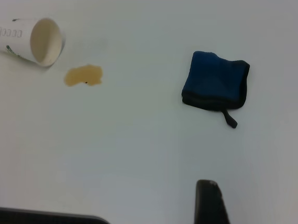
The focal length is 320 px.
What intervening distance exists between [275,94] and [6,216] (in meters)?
0.468

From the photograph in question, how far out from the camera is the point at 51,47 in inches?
24.94

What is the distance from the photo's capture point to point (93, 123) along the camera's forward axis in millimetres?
541

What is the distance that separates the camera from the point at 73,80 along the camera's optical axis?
59.4cm

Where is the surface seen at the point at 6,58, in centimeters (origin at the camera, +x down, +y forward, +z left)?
(-10.4, 63.3, 28.1)

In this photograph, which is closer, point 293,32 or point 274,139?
point 274,139

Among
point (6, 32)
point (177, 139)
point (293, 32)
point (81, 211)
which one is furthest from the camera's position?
point (293, 32)

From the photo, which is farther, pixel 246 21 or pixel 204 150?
pixel 246 21

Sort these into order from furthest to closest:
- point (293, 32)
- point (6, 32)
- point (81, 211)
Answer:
1. point (293, 32)
2. point (6, 32)
3. point (81, 211)

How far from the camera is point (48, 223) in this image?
45.3 centimetres

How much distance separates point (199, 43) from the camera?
0.630 m

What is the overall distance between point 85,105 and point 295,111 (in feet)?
1.164

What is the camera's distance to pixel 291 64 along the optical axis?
587 millimetres

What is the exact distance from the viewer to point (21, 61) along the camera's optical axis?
627 millimetres

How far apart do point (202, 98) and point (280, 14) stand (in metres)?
0.284

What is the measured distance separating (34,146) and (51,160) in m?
0.040

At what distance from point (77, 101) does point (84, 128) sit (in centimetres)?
5.9

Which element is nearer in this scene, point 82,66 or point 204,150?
point 204,150

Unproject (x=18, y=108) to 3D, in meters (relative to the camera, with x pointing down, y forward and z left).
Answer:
(-0.006, 0.566, 0.230)

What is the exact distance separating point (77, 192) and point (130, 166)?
0.088 meters

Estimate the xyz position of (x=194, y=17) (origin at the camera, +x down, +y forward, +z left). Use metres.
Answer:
(-0.198, 0.673, -0.094)

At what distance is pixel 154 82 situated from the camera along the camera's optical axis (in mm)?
581

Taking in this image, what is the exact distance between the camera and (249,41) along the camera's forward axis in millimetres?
625
